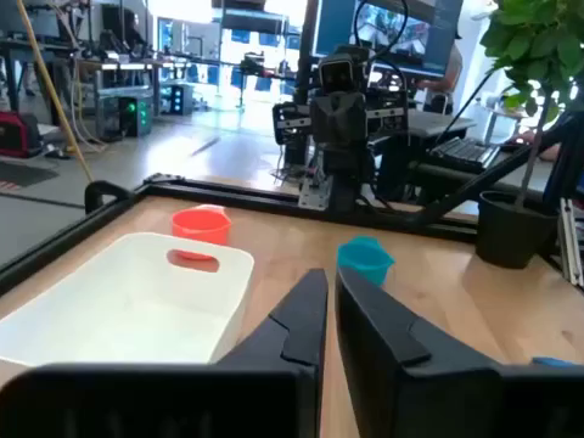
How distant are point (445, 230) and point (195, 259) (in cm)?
47.0

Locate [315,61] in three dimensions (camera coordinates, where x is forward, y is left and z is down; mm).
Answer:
(1017, -61, -406)

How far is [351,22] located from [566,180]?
2.261 feet

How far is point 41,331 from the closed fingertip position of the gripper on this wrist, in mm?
274

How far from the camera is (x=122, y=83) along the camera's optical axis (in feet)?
14.42

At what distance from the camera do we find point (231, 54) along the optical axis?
435.5cm

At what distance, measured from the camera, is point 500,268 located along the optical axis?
2.041 feet

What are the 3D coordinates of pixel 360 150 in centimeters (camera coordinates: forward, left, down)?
(66.2, -11.5, -11.5)

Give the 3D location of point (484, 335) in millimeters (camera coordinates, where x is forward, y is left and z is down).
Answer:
(447, -221, 133)

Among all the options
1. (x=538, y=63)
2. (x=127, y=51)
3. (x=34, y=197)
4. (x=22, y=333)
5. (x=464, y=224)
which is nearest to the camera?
(x=22, y=333)

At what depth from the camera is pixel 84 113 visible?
13.783 ft

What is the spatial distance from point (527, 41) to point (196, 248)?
477 millimetres

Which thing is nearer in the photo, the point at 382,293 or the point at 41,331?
the point at 382,293

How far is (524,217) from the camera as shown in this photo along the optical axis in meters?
0.58

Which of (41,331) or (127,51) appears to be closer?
(41,331)

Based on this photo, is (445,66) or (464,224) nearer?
(464,224)

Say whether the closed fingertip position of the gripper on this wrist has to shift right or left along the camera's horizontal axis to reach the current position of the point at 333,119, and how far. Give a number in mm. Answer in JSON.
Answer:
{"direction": "right", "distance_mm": 43}

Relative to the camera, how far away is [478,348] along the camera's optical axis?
0.42 metres

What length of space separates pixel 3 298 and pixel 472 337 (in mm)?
506

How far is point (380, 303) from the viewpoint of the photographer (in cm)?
8.1

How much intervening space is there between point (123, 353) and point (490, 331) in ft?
1.31

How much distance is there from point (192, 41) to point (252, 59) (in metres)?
0.72

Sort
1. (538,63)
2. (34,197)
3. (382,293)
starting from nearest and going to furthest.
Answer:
(382,293)
(538,63)
(34,197)

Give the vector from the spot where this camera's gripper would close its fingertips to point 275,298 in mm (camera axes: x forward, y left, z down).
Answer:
(361, 30, 75)

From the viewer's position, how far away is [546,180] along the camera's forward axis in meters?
0.67

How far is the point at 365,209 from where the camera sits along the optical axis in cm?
74.1

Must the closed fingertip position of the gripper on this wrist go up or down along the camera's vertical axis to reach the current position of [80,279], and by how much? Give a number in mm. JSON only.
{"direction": "down", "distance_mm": 31}
